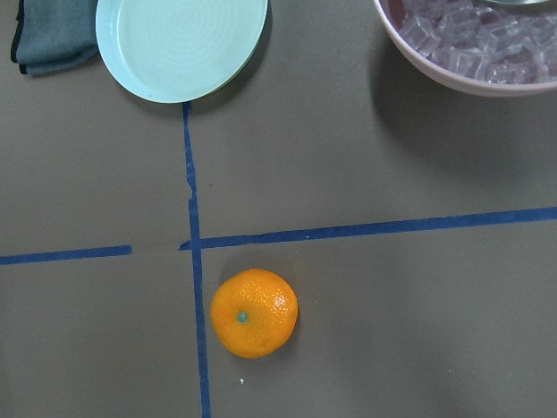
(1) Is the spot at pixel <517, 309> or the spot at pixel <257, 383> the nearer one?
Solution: spot at pixel <517, 309>
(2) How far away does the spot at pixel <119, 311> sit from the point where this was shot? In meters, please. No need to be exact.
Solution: 0.43
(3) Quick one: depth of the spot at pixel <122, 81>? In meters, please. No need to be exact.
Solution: 0.43
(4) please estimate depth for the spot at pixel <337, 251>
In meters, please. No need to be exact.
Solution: 0.38
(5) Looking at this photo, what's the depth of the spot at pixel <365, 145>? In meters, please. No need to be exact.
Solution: 0.37
